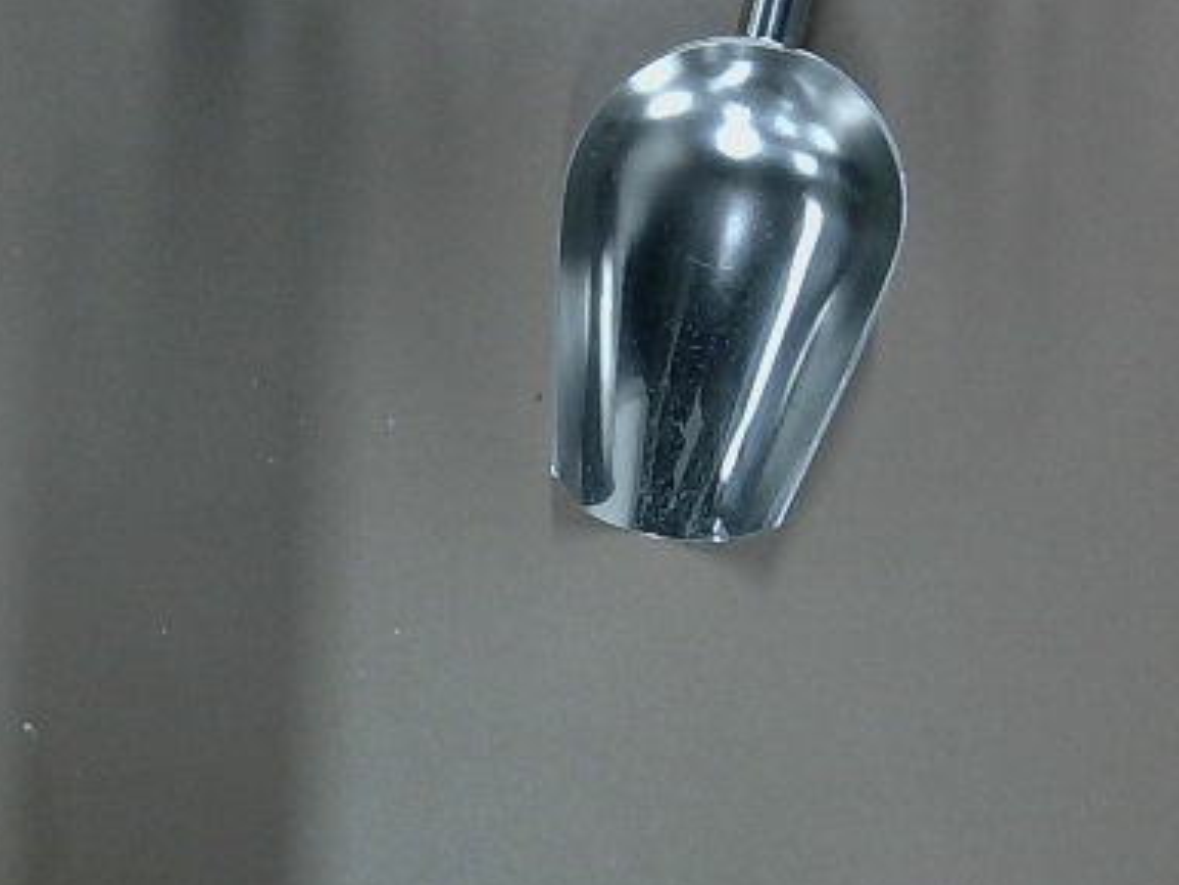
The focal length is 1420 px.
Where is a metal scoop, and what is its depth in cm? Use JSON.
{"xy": [733, 212], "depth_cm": 41.3}
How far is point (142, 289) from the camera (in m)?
0.435
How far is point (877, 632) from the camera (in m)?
0.439
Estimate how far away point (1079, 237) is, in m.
0.445
